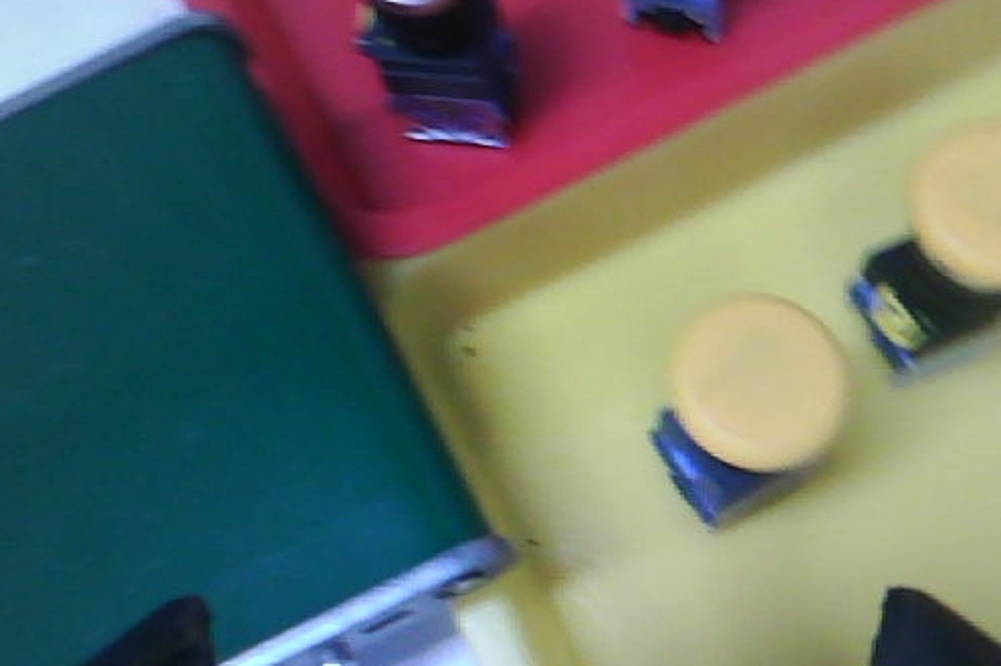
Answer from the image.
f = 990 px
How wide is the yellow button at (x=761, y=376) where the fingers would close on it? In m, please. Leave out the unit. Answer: 0.037
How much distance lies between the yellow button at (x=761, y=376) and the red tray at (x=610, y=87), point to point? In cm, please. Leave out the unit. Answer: 14.8
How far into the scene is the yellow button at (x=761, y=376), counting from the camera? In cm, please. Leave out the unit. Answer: 21.2
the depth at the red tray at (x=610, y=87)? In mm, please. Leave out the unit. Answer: 322
